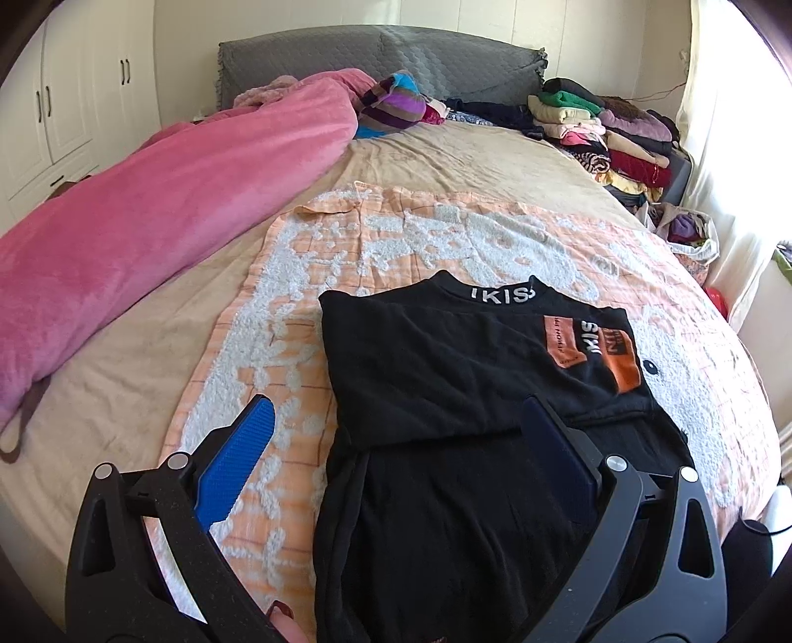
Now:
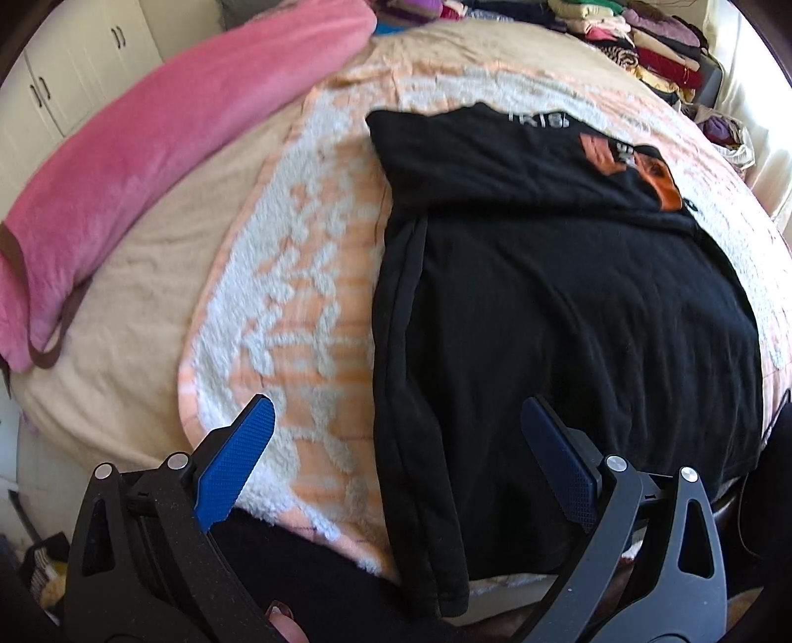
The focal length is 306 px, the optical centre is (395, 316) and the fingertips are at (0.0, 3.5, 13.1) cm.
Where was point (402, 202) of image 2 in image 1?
[345, 438]
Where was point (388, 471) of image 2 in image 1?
out of view
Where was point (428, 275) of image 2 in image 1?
[364, 521]
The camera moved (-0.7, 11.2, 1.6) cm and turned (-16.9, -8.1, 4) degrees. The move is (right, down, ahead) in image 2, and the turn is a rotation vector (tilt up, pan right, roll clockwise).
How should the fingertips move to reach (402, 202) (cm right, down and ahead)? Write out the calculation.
Match in image 1: (345, 438)
Lens distortion: too large to triangulate
Depth ≈ 22.2 cm
Right of the camera ≈ 0.5 cm
Down from the camera ≈ -8.7 cm
Offset = (right, down, depth) − fingertips = (0.5, -8.7, 22.2) − (0.0, 3.5, 13.1) = (0.5, -12.2, 9.1) cm
If I closed now, would that point be between the fingertips? no
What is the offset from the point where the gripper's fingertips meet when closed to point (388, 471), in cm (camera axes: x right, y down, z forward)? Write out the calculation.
Match in image 1: out of view, so can't triangulate
Depth ≈ 14.2 cm
Right of the camera ≈ -0.4 cm
Down from the camera ≈ 8.0 cm
Offset = (right, down, depth) − fingertips = (-0.4, 8.0, 14.2) − (0.0, 3.5, 13.1) = (-0.4, 4.5, 1.1) cm
If I closed now, would that point be between the fingertips? no
